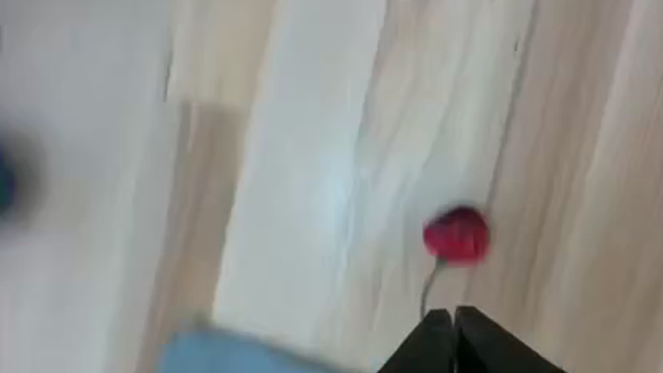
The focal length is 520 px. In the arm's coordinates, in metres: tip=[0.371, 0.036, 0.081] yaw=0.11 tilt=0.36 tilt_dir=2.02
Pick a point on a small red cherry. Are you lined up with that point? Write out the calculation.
Small red cherry: at (455, 236)
Where the gripper would land: (458, 288)
Error right in the image ≈ -0.001 m
Error up in the image ≈ 0.019 m
Image right, in the arm's axes = (cos(yaw), sin(yaw)) = (cos(0.11), sin(0.11)) = (0.994, 0.110)
Image up, in the arm's axes = (-sin(yaw), cos(yaw)) = (-0.110, 0.994)
Move = error right × image right + error up × image up = -0.001 × (0.994, 0.110) + 0.019 × (-0.110, 0.994) = (-0.003, 0.019) m
Goal = tip + move = (0.371, 0.036) + (-0.003, 0.019) = (0.368, 0.055) m
Length of the move = √((-0.003)² + 0.019²) = 0.019 m
Lined up (within 0.02 m)? 0.019 < 0.02, so yes
